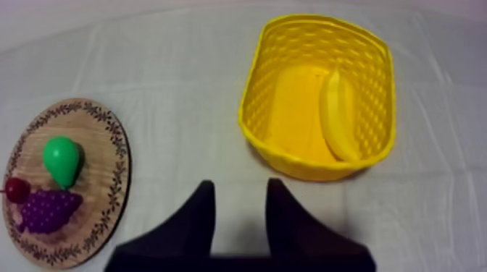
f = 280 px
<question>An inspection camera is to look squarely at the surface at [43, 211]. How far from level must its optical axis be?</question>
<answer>69°.</answer>
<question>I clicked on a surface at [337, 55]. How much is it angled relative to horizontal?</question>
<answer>81°.</answer>
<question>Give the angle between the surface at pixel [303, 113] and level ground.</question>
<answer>1°.</answer>
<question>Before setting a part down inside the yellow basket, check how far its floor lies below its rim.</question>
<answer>4.1 inches.</answer>
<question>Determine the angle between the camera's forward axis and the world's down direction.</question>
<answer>25°.</answer>
